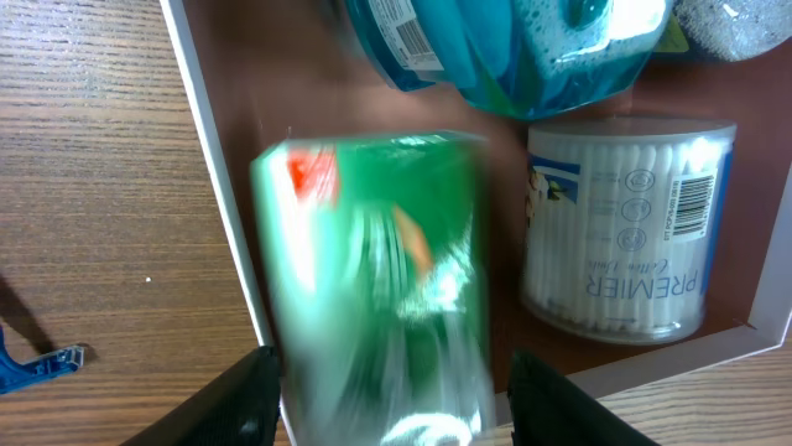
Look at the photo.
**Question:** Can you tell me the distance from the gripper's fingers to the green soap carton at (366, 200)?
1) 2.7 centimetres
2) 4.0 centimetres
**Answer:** 2) 4.0 centimetres

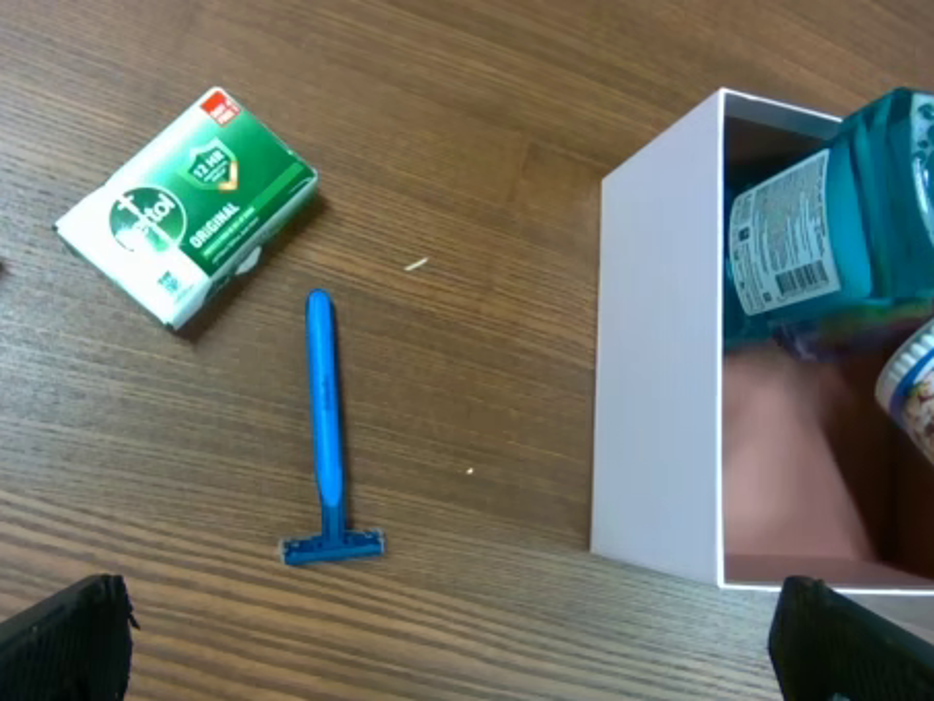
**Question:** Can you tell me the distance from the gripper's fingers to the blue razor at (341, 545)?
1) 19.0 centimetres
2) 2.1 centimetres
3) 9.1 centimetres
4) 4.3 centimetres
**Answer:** 1) 19.0 centimetres

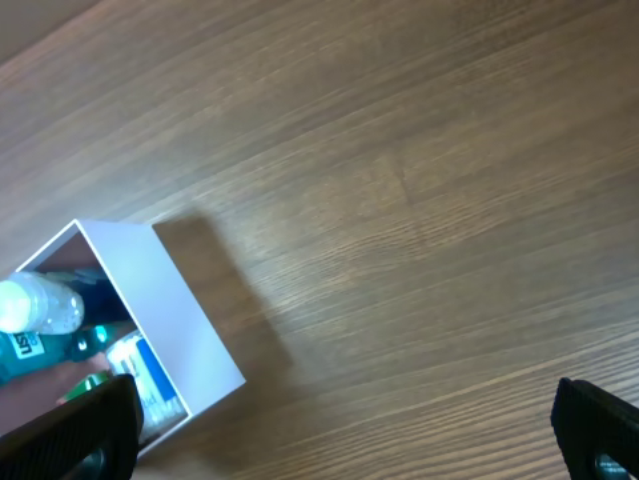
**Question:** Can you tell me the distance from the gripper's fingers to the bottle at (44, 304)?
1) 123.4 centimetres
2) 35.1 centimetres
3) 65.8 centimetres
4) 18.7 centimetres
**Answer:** 2) 35.1 centimetres

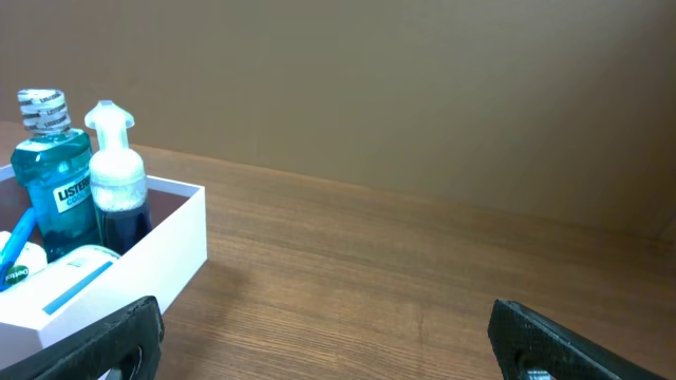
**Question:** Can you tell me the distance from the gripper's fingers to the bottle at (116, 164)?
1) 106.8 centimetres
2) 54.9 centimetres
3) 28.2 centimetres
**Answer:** 3) 28.2 centimetres

